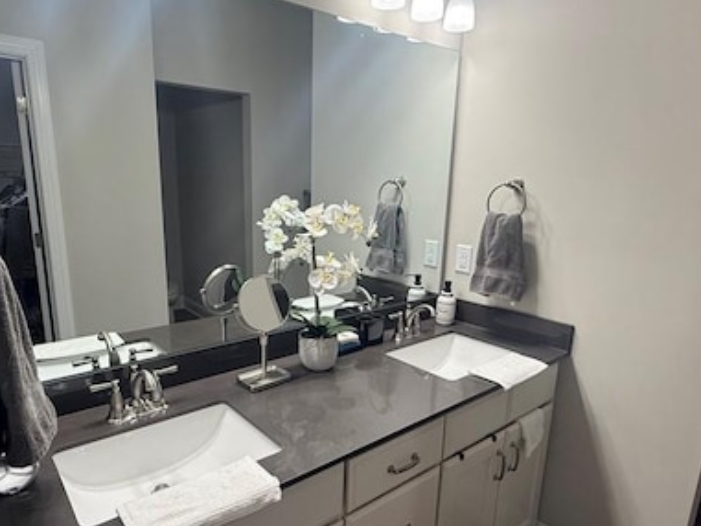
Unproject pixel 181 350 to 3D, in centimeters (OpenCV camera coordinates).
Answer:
(-51, 26, 139)

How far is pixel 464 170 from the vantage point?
2.06 meters

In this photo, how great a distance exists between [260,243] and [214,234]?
0.16 metres

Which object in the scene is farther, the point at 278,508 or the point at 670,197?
the point at 670,197

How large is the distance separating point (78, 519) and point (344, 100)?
1.51 metres

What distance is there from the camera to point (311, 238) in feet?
5.20

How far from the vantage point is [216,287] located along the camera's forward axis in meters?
1.48

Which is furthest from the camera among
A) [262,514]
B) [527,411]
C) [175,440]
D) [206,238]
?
[527,411]

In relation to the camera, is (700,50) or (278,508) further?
(700,50)

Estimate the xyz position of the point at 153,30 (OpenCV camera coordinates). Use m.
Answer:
(-0.52, -0.61, 1.28)

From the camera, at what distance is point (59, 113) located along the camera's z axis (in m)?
1.14

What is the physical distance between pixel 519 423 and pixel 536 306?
46 centimetres

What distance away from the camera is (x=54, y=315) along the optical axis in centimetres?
118

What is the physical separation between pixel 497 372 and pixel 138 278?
114 cm

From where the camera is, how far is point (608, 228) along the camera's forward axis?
5.57 ft

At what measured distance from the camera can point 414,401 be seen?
137cm

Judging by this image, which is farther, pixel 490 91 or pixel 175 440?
pixel 490 91

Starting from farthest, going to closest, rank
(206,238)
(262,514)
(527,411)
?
(527,411) > (206,238) > (262,514)

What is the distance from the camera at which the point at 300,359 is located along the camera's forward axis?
1574 millimetres

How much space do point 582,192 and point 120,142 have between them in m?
1.48

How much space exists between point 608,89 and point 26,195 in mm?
1727

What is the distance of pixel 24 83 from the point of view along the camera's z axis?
3.55ft

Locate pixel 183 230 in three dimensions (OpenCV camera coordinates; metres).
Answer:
(-0.50, -0.09, 1.40)
